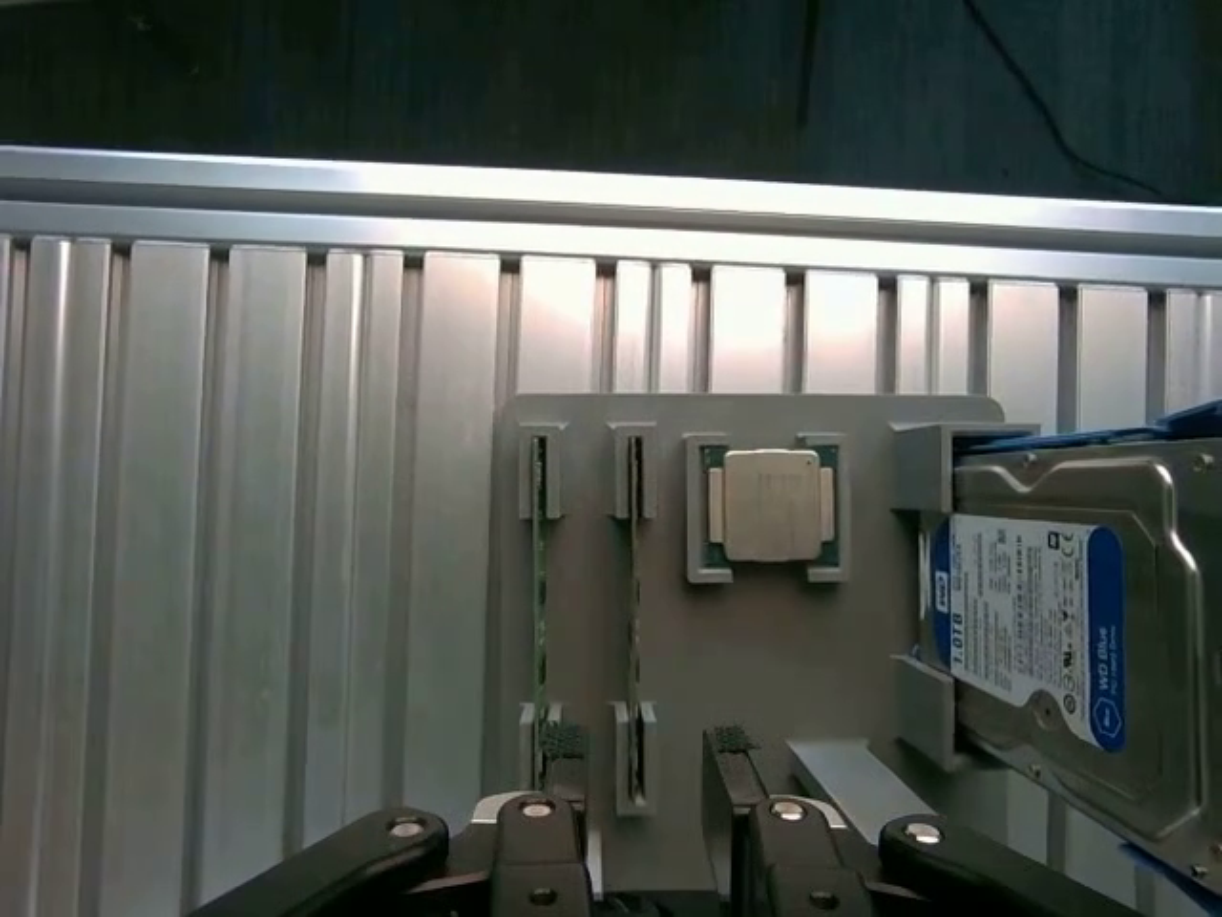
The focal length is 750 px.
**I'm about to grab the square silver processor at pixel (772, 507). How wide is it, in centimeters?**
3.8 centimeters

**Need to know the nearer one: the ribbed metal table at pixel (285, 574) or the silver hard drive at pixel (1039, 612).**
The silver hard drive

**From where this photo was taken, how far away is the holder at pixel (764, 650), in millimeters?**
304 millimeters

